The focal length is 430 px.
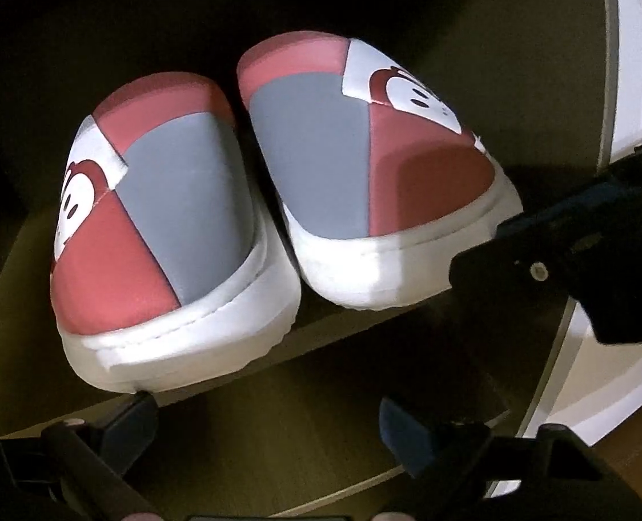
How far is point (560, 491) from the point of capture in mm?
61

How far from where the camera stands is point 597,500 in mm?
56

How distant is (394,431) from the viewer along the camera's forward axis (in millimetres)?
124

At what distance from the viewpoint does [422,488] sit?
7.0 cm

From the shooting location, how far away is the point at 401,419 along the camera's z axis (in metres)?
0.121

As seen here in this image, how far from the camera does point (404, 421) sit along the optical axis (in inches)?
4.67

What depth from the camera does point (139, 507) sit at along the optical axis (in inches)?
2.31

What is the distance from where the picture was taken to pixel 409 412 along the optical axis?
0.119 m
